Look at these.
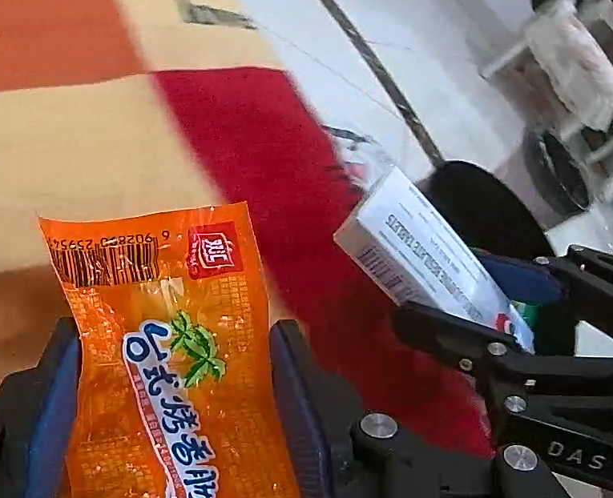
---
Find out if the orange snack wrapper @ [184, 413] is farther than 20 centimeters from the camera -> no
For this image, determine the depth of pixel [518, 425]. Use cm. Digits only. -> 13.6
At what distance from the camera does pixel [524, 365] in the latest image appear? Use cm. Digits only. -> 15.7
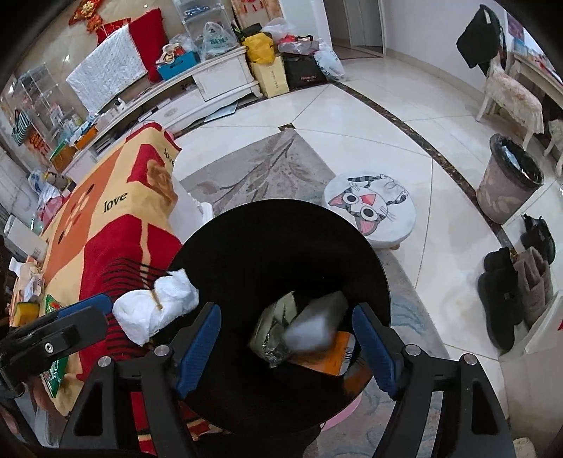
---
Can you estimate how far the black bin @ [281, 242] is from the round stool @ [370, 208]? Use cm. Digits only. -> 38.1
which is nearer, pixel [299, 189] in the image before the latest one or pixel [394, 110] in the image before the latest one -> pixel [299, 189] in the image before the latest one
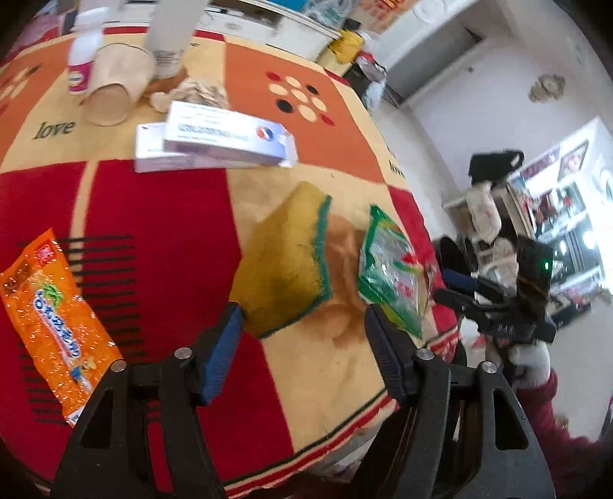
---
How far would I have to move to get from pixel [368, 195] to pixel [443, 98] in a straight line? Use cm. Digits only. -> 333.0
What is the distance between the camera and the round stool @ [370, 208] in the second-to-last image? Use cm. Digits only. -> 52.3
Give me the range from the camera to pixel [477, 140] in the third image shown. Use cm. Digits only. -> 201.0
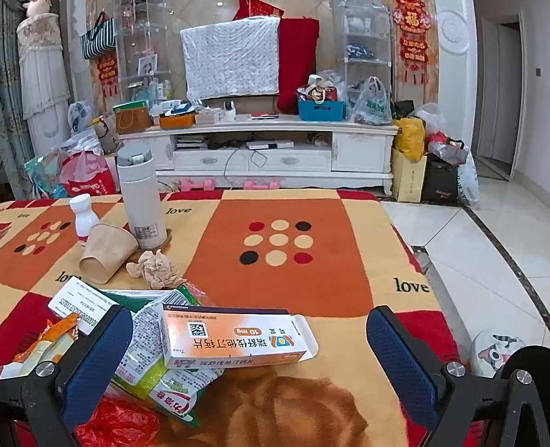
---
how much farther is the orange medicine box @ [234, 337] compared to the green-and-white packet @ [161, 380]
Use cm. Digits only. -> 4.2
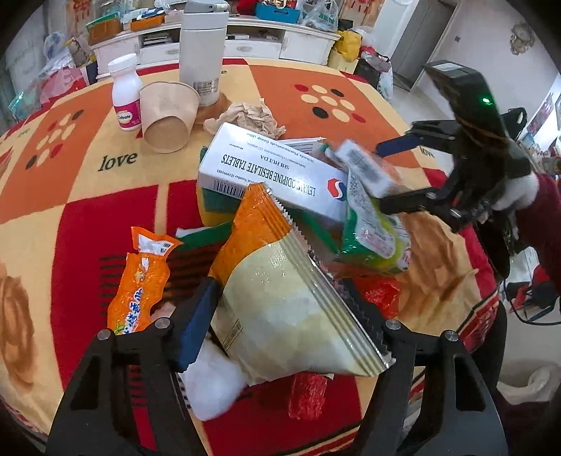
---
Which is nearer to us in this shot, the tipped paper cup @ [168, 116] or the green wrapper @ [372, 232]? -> green wrapper
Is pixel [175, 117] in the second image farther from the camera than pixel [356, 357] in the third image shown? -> yes
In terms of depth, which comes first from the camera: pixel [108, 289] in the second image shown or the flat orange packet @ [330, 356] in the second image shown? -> pixel [108, 289] in the second image shown
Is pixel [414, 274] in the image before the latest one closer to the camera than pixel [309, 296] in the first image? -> no
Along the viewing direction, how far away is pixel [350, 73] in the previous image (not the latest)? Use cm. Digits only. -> 160.0
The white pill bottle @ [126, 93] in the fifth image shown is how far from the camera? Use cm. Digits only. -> 19.3
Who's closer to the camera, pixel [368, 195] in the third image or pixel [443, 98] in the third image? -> pixel [368, 195] in the third image
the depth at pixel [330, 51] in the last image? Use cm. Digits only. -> 129.1
